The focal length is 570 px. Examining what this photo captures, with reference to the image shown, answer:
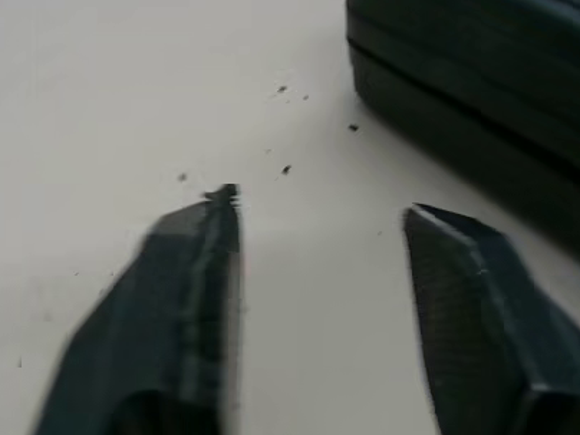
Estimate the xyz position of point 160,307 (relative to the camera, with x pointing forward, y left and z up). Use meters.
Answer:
(0.063, 0.015, -0.010)

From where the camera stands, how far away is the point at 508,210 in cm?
14.4

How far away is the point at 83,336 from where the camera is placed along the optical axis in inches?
2.46

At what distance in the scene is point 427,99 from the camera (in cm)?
15.1

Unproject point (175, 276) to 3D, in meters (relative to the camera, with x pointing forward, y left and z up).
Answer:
(0.066, 0.013, -0.007)

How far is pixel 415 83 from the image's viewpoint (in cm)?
15.2

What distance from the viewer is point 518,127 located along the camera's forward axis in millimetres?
129

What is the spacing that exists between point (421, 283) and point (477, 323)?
23 mm

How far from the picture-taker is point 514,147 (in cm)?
13.4

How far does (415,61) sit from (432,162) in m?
0.029

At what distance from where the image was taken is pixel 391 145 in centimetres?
16.6

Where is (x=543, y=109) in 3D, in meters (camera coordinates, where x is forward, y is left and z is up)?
(0.122, -0.055, 0.023)

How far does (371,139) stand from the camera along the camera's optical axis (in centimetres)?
16.8

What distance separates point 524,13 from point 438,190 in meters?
0.048

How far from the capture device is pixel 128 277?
67mm
